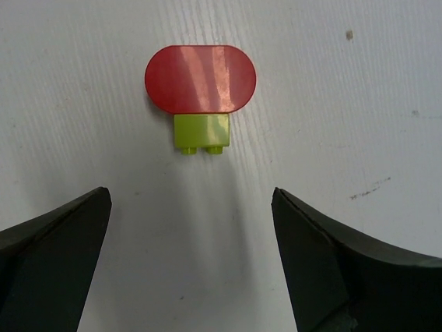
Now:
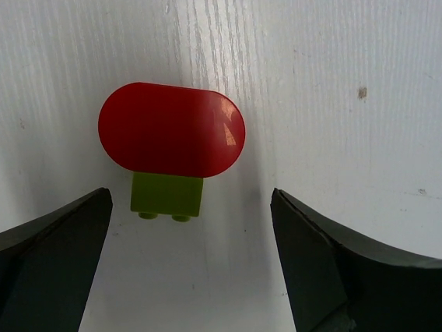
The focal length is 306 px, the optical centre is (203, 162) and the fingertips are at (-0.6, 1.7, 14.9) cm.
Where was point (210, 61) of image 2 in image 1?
[226, 23]
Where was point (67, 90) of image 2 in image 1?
[118, 57]
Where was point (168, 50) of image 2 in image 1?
[193, 18]
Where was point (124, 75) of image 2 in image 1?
[161, 41]
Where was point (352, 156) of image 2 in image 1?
[350, 87]
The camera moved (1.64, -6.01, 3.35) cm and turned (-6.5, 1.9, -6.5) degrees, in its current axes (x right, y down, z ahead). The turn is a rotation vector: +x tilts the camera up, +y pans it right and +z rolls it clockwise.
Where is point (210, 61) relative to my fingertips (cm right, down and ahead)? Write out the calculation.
Same point in image 1: (226, 23)
Lens distortion: small
Without the rotation = (226, 23) rotated by (6.5, -1.9, 6.5) degrees = (235, -18)
Shift in y = -18 − 61 = -79 px
Pixels from centre = -18 − 162 = -180 px
Depth = (focal length × move down − pixels from centre × move ahead) ÷ shift = (306 × (-6.01) − (-180) × 3.35) ÷ (-79) = (-1839.06 − (-603)) ÷ (-79) = -1236.06 ÷ (-79) = 15.6 cm
Right of the camera = (x − centre x) × depth ÷ focal length = (210 − 203) × 15.6 ÷ 306 = 0.4 cm
Down from the camera = (y − centre y) × depth ÷ focal length = (61 − 162) × 15.6 ÷ 306 = -5.1 cm
From the fingertips = (right, down, depth) − fingertips = (0.4, -5.1, 15.6) − (-0.6, 1.7, 14.9) = (1.0, -6.8, 0.7) cm
Is that point where the fingertips would close? no
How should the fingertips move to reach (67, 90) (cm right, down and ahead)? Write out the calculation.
Same point in image 1: (118, 57)
Lens distortion: small
Without the rotation = (118, 57) rotated by (6.5, -1.9, 6.5) degrees = (118, 5)
Shift in y = 5 − 90 = -85 px
Pixels from centre = 5 − 162 = -157 px
Depth = (focal length × move down − pixels from centre × move ahead) ÷ shift = (306 × (-6.01) − (-157) × 3.35) ÷ (-85) = (-1839.06 − (-525.95)) ÷ (-85) = -1313.11 ÷ (-85) = 15.4 cm
Right of the camera = (x − centre x) × depth ÷ focal length = (67 − 203) × 15.4 ÷ 306 = -6.8 cm
Down from the camera = (y − centre y) × depth ÷ focal length = (90 − 162) × 15.4 ÷ 306 = -3.6 cm
From the fingertips = (right, down, depth) − fingertips = (-6.8, -3.6, 15.4) − (-0.6, 1.7, 14.9) = (-6.2, -5.3, 0.5) cm
Is that point where the fingertips would close? no
